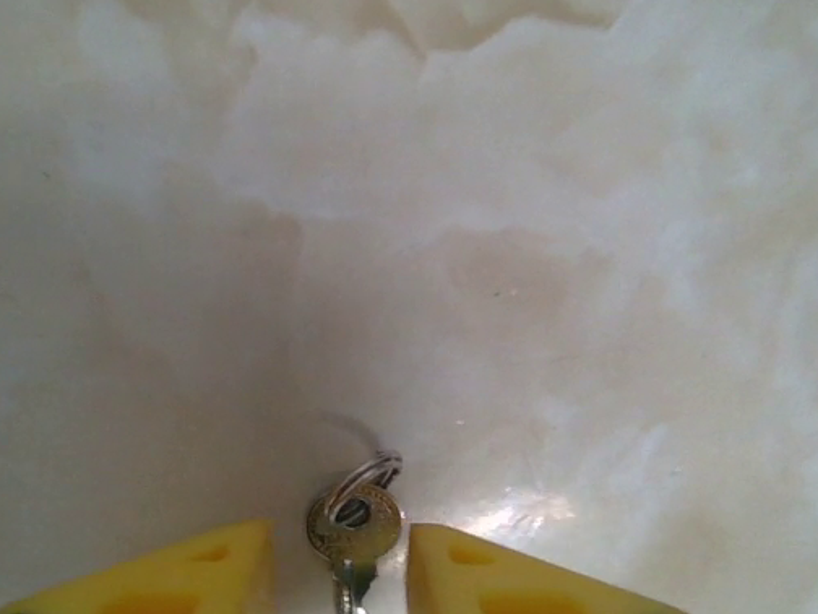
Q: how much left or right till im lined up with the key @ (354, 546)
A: right: 0.002 metres
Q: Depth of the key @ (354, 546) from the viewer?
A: 0.104 metres
